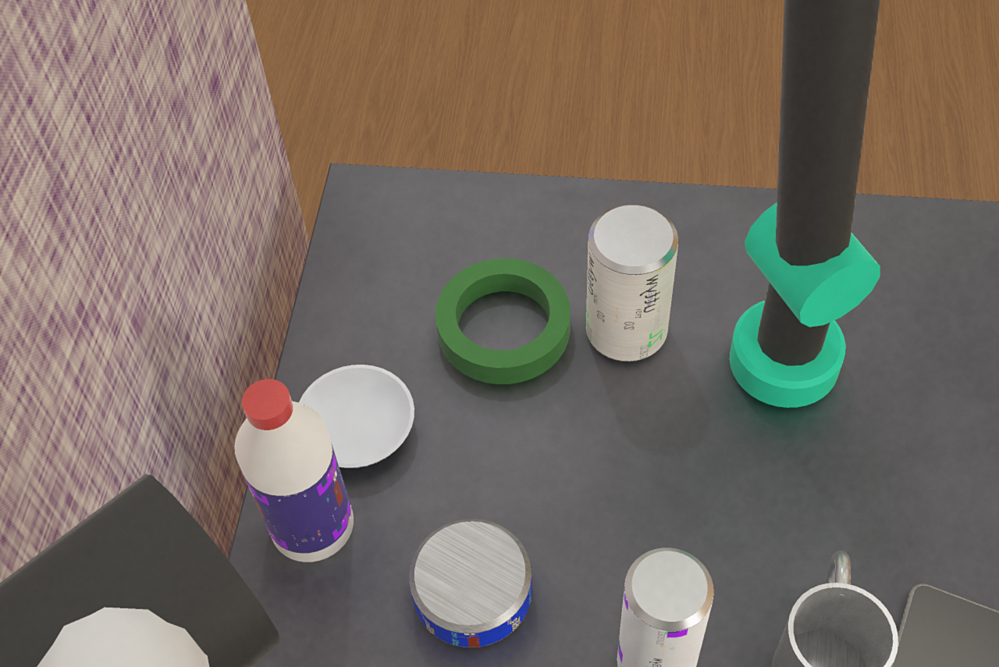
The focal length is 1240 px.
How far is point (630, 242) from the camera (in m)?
0.904
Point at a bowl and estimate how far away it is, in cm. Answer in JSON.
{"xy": [362, 412], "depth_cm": 96.8}
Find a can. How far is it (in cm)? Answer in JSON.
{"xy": [471, 583], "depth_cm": 85.0}
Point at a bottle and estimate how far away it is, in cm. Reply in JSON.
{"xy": [293, 473], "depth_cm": 80.1}
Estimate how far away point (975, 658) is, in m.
0.832
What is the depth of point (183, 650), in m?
0.444
